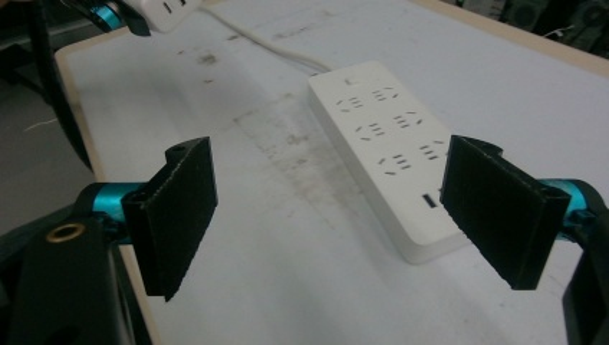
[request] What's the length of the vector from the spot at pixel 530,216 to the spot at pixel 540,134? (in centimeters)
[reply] 29.0
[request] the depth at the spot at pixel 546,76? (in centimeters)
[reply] 35.7
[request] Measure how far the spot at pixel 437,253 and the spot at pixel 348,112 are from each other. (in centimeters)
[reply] 14.6
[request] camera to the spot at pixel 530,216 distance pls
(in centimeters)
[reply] 7.4
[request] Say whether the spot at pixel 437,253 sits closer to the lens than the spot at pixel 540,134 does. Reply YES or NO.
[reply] YES.
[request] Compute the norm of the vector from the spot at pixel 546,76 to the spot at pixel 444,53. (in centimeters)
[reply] 11.6
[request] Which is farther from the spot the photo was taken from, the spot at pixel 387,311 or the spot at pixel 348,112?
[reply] spot at pixel 348,112
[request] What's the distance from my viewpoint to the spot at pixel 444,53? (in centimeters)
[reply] 40.3
